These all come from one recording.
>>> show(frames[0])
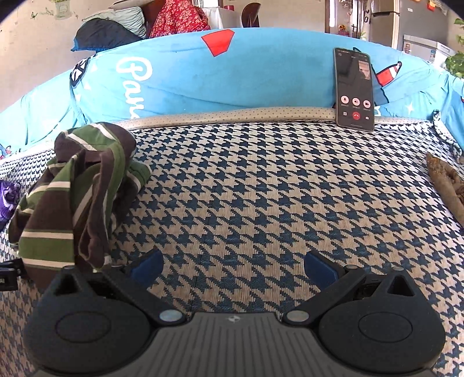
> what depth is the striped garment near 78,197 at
166 mm
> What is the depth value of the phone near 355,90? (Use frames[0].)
314 mm
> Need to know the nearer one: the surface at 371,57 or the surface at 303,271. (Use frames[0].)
the surface at 303,271
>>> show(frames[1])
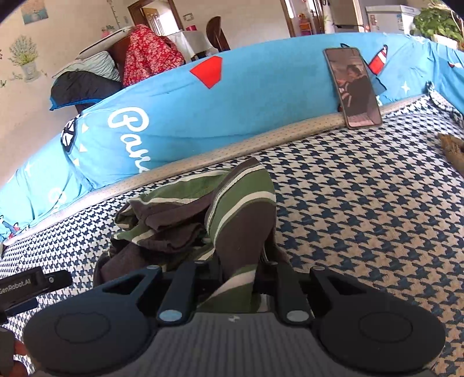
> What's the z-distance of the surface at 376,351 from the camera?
35 mm
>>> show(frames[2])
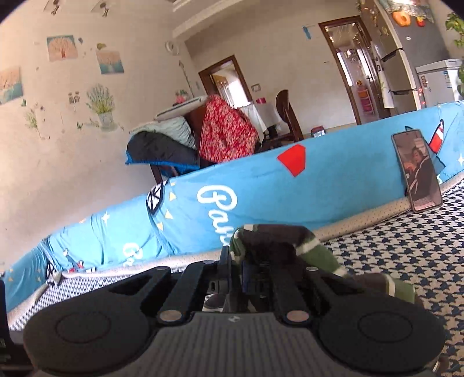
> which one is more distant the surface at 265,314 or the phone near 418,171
the phone near 418,171
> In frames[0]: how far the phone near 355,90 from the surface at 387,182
199 mm
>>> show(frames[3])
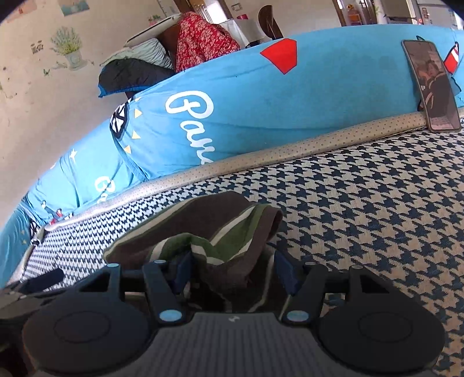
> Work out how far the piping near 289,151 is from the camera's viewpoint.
316 mm
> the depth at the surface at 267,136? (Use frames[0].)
319 mm
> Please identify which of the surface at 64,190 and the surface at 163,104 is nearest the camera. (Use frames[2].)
the surface at 64,190
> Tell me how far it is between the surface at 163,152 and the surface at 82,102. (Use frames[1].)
1284 mm
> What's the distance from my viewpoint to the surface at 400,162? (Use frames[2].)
326 mm
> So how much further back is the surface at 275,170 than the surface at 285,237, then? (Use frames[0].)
64 mm
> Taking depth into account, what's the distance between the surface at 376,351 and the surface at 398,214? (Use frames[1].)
225 mm
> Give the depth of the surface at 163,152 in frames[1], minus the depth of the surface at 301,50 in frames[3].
129 mm
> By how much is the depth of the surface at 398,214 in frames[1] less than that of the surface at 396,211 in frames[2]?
130 mm
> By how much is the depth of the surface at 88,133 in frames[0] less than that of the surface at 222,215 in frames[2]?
249 mm
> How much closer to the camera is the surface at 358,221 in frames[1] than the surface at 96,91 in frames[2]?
1238 mm
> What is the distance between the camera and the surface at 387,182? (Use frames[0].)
231 mm
